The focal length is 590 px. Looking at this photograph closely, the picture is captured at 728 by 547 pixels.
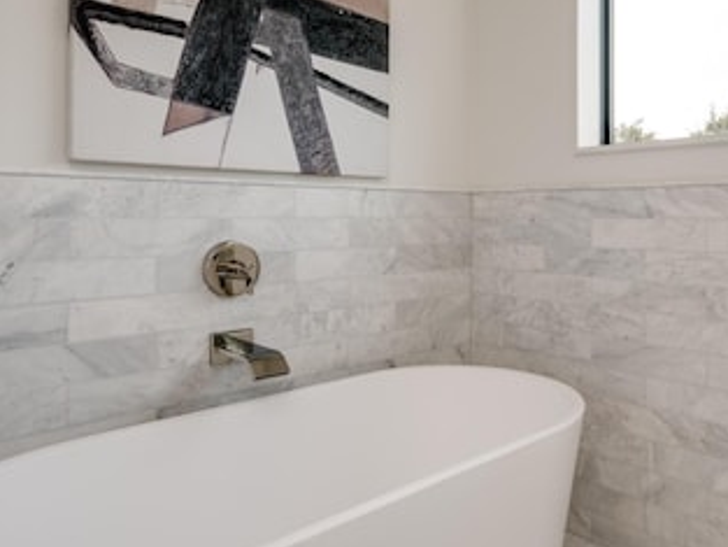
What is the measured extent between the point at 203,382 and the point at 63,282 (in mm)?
447

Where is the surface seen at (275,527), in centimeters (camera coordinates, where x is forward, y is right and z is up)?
(174, -21, -67)

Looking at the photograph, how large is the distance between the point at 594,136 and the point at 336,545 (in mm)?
1633

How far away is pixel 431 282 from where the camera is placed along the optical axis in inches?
88.9

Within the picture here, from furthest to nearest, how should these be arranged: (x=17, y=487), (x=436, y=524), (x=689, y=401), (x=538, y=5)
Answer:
(x=538, y=5) → (x=689, y=401) → (x=17, y=487) → (x=436, y=524)

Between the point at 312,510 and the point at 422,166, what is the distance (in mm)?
1193

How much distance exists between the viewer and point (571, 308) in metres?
2.01

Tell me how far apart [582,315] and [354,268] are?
80 cm

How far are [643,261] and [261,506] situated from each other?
1318 millimetres

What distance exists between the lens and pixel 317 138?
6.31ft

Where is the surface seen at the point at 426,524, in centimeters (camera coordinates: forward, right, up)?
(118, 13, -47)

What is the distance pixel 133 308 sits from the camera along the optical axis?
5.57 ft

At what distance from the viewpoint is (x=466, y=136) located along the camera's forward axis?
7.67 ft

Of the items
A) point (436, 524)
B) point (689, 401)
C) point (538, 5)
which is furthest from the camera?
point (538, 5)

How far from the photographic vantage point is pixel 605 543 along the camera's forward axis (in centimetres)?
199

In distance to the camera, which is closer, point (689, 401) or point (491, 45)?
point (689, 401)

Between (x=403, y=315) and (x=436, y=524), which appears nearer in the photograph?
(x=436, y=524)

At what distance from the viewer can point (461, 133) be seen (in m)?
2.32

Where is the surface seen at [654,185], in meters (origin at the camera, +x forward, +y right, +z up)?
(1.72, 0.93, 0.28)

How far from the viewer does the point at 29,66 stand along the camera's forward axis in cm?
153

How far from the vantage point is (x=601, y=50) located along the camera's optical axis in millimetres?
2047

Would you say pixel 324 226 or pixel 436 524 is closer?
pixel 436 524

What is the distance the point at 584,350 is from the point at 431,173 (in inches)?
34.0
